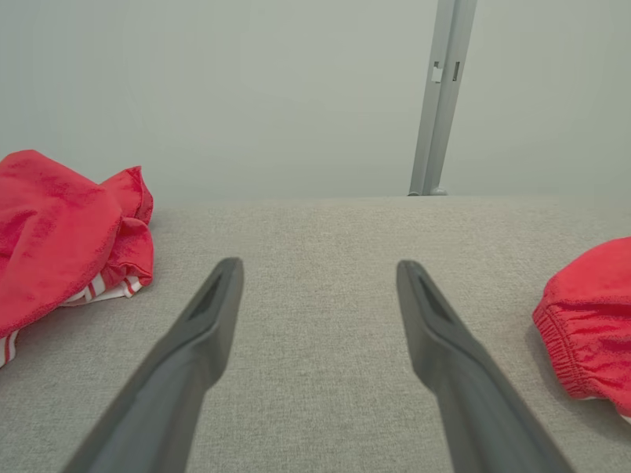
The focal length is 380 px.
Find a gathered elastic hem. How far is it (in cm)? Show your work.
Pixel: (558, 350)
Edges: (538, 305), (580, 399)
Size in the image = sqrt((580 - 538)**2 + (399 - 305)**2) = 103 px
Actual size ~ 6.4 cm
Depth = focal length * actual size / size in the image = 380 * 6.4 / 103 = 23.6 cm
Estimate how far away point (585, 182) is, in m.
0.87
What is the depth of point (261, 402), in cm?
24.2
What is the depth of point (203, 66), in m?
0.69
